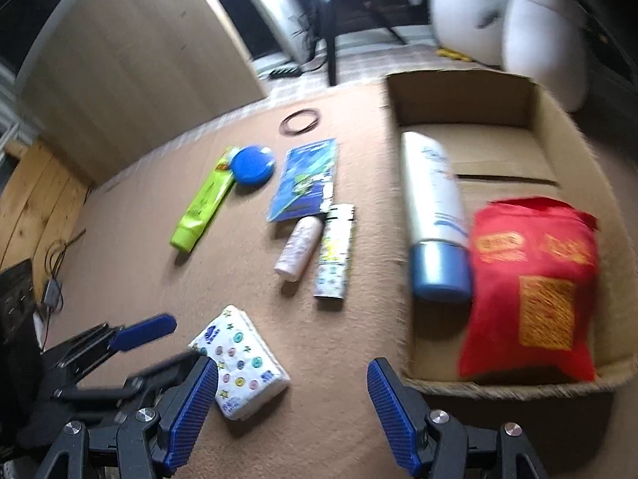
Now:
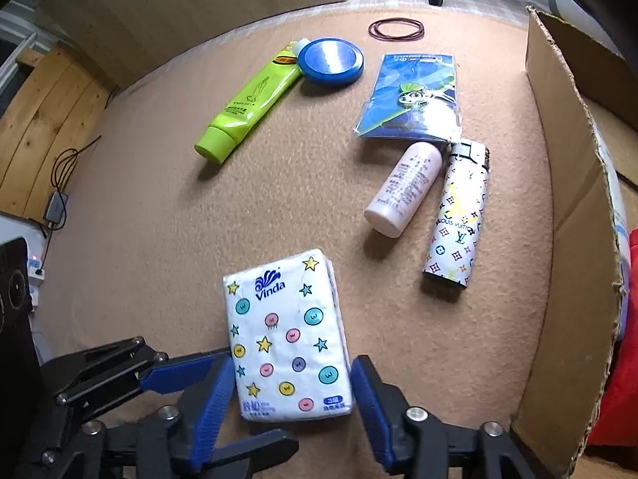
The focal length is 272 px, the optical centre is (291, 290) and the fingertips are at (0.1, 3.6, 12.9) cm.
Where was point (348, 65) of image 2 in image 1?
[263, 167]
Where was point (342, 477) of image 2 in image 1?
[296, 444]
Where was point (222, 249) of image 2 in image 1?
[196, 310]
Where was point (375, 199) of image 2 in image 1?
[278, 261]
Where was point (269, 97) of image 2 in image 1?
[215, 199]
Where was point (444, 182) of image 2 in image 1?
[323, 238]
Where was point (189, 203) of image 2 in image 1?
[170, 282]
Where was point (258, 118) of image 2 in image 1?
[210, 216]
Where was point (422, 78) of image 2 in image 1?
[309, 167]
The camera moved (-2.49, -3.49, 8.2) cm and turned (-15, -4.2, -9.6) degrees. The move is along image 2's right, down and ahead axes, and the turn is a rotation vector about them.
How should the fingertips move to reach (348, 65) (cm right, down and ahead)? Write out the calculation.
In image 1: (263, 167)
Lens distortion: too large to triangulate
Depth ≈ 14.1 cm
Right of the camera ≈ 4.1 cm
Down from the camera ≈ -16.1 cm
From the fingertips = (right, down, depth) − fingertips = (4.1, -16.1, 14.1) − (0.1, 3.6, 12.9) = (4.0, -19.7, 1.2) cm
Between the fingers? no
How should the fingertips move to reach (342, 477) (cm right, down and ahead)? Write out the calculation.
In image 1: (296, 444)
Lens distortion: too large to triangulate
Depth ≈ 11.7 cm
Right of the camera ≈ 2.7 cm
Down from the camera ≈ 9.9 cm
From the fingertips = (right, down, depth) − fingertips = (2.7, 9.9, 11.7) − (0.1, 3.6, 12.9) = (2.6, 6.3, -1.2) cm
Between the fingers? no
